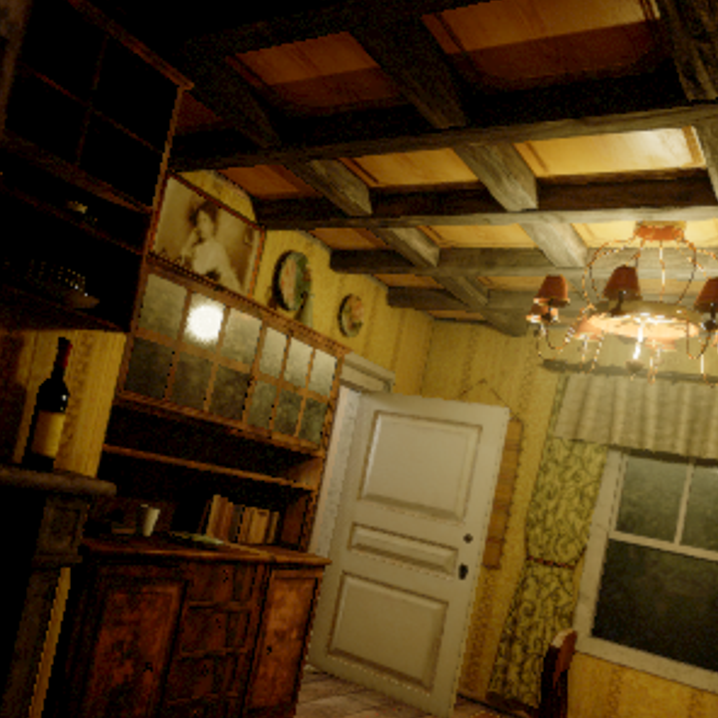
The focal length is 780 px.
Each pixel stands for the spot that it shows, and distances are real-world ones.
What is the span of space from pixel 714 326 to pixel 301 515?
2321 mm

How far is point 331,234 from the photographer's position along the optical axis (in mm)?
5014

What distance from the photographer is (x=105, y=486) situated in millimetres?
2696

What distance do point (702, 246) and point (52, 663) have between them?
11.9ft

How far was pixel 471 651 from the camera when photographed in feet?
19.7

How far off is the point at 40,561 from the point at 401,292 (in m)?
3.94

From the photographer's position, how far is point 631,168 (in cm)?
351

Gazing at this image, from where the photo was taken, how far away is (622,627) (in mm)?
5678

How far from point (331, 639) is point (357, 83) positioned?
4.01 meters

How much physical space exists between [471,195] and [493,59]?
3.81ft

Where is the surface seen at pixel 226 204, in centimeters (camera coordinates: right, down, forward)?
(-77, -85, 435)

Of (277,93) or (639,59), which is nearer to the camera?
(639,59)

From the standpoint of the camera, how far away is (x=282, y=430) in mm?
4225

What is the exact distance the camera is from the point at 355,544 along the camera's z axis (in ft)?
18.7

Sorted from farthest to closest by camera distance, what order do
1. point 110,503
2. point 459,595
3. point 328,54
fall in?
point 459,595, point 110,503, point 328,54

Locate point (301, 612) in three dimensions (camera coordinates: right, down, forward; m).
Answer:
(-0.34, 1.44, 4.30)

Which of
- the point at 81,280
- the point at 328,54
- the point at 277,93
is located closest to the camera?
the point at 81,280

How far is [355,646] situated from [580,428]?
2.23 metres

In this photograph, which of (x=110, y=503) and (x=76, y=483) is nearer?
(x=76, y=483)

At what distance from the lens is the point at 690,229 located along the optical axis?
4056 millimetres

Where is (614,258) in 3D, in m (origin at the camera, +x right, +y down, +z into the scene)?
(1.30, -0.51, 4.45)

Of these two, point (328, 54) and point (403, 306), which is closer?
point (328, 54)

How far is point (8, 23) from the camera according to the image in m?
0.55
